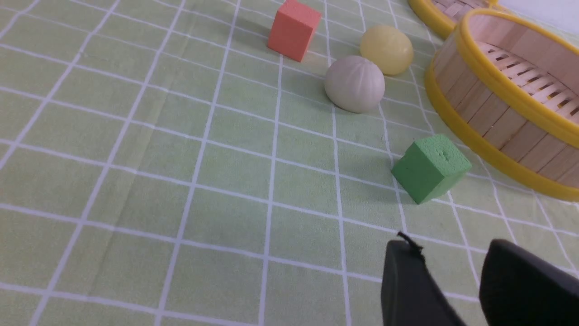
The yellow bun never gets reached by a sideways scan starting at the image centre if the scan goes which way, left or right? Answer in JSON. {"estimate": "left"}
In a 1x2 grid whose cells are indexed by decreasing x, which cell contains the green cube seen at (433, 165), column 0 or column 1? Answer in JSON. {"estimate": "column 0"}
